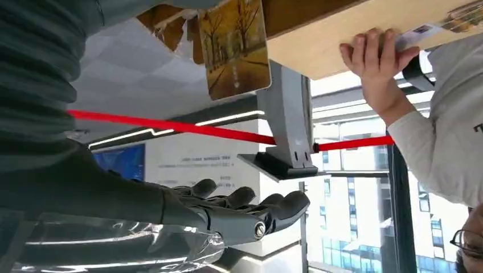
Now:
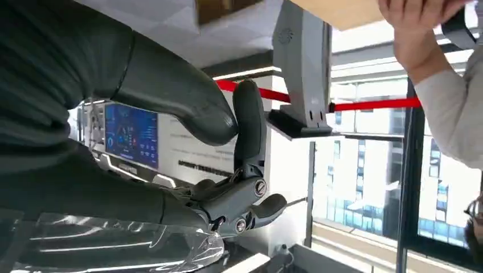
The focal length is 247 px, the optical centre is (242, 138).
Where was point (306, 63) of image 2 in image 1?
[287, 107]
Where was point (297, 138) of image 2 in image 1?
[284, 179]
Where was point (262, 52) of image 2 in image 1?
[246, 97]
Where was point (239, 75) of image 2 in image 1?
[225, 119]
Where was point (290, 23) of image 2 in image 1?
[270, 72]
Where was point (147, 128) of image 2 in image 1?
[133, 173]
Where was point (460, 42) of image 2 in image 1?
[420, 85]
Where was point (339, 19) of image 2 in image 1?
[311, 70]
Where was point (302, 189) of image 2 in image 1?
[295, 233]
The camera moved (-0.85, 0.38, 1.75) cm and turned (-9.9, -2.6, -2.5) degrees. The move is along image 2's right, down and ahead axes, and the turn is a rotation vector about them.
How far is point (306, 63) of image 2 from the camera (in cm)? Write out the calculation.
Same point in image 1: (287, 107)
Lens distortion: small
Without the rotation = (287, 107) rotated by (9.9, 2.6, 2.5) degrees = (303, 64)
Parallax in x = 303 - 306 = -3 px, too small to triangulate
Estimated depth ≈ 125.3 cm
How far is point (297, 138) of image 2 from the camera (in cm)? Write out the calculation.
Same point in image 1: (284, 179)
Lens distortion: small
Without the rotation = (284, 179) rotated by (9.9, 2.6, 2.5) degrees = (294, 138)
Parallax in x = 294 - 297 = -3 px, too small to triangulate
Estimated depth ≈ 112.6 cm
